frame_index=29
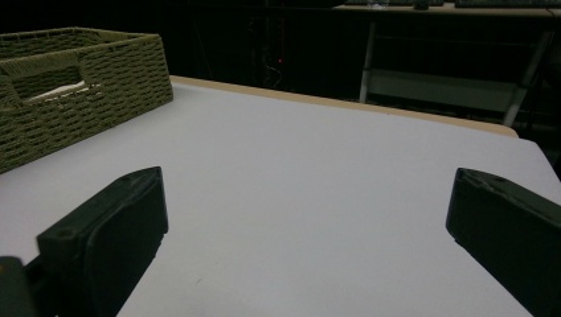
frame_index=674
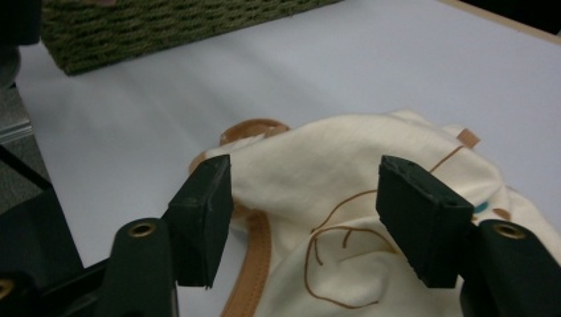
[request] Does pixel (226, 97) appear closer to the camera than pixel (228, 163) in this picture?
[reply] No.
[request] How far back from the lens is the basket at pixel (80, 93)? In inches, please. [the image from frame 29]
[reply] 15.9 inches.
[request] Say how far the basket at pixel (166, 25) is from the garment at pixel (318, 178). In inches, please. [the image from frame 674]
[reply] 8.8 inches.
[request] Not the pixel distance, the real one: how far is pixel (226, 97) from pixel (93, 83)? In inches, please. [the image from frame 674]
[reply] 4.5 inches.
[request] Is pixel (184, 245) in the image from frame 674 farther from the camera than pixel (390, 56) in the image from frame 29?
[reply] No.
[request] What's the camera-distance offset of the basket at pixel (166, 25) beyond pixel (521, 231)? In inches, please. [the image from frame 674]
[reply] 8.0 inches.
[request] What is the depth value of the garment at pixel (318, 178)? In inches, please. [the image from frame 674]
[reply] 5.3 inches.
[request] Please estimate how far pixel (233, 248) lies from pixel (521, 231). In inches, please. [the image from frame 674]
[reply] 4.9 inches.
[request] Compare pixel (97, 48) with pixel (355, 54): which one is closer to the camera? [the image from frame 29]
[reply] Pixel (97, 48).
